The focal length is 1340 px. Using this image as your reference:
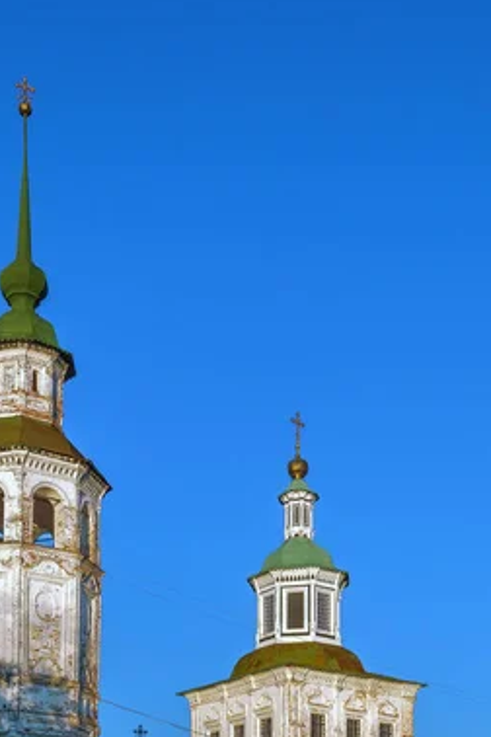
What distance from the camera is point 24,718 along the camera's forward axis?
148 feet

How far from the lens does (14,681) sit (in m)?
45.6

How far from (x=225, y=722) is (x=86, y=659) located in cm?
970

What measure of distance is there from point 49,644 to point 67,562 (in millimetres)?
2966

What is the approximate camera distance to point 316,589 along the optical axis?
57223mm

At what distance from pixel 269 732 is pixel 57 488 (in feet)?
44.9

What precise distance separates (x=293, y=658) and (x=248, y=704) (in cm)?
275

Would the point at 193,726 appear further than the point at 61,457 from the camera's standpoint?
Yes

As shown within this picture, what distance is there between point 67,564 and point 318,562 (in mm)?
13942

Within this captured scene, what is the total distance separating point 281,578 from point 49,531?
1144 cm

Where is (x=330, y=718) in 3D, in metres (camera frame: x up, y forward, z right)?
(-13.92, 52.87, 3.38)

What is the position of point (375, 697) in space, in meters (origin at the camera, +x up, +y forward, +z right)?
(-13.43, 54.43, 5.31)

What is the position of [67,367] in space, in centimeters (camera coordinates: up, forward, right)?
(3, 5311, -708)

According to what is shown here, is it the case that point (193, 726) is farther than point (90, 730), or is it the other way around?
point (193, 726)

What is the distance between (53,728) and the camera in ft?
150

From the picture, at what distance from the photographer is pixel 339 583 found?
191ft

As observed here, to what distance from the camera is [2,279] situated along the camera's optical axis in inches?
2116

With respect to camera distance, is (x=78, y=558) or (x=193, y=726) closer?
(x=78, y=558)

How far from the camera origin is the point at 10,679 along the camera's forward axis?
45589 mm

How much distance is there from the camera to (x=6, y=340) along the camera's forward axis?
168ft

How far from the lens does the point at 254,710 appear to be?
54.2 metres
